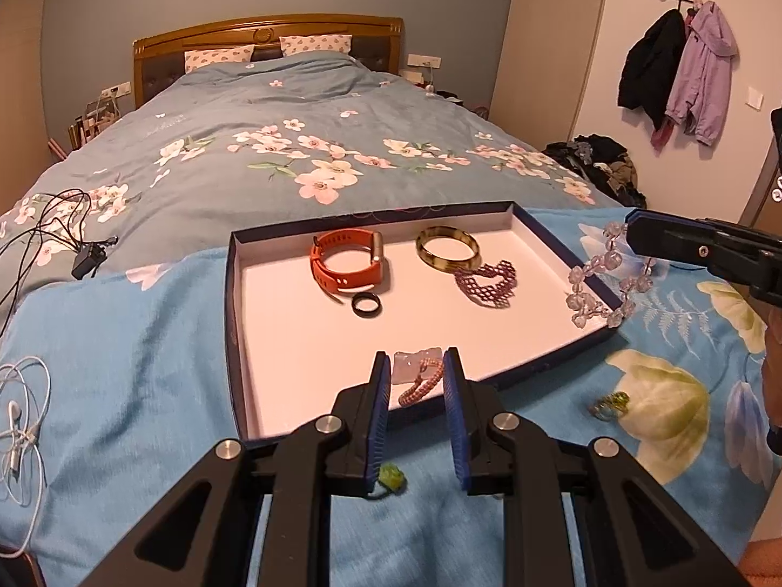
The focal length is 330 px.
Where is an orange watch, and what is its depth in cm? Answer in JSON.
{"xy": [331, 280], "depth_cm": 24.5}
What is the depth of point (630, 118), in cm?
138.1
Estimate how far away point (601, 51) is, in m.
1.394
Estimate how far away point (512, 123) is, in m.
2.296
